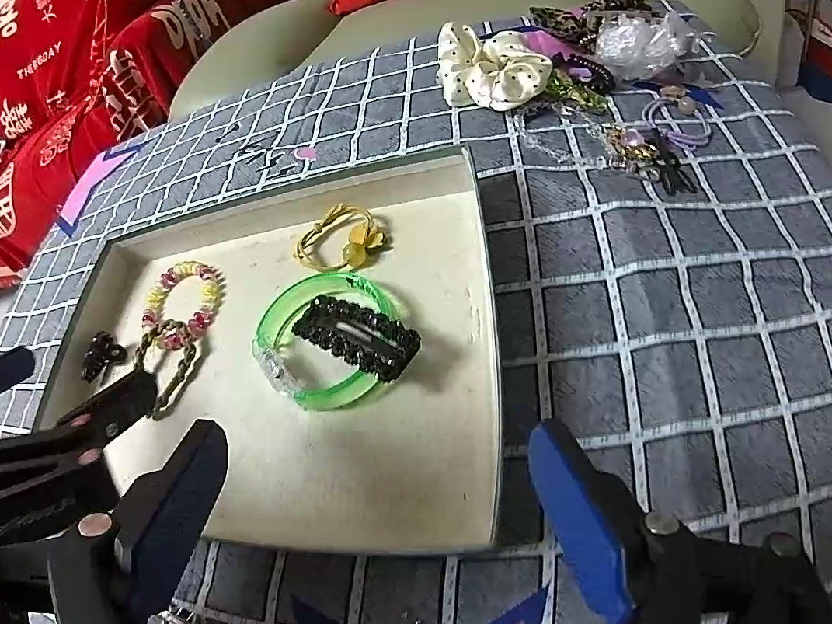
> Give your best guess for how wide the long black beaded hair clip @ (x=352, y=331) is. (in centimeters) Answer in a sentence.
To fit around the long black beaded hair clip @ (x=352, y=331), the fingers should spread 2.7 cm.
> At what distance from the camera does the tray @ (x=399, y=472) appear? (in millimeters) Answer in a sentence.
From the viewpoint of this photo, the tray @ (x=399, y=472) is 200 mm away.
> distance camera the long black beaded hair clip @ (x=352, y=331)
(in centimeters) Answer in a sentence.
The depth of the long black beaded hair clip @ (x=352, y=331) is 22.9 cm.
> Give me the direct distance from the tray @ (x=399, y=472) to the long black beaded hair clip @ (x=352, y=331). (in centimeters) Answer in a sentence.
The direct distance between the tray @ (x=399, y=472) and the long black beaded hair clip @ (x=352, y=331) works out to 7.0 cm.
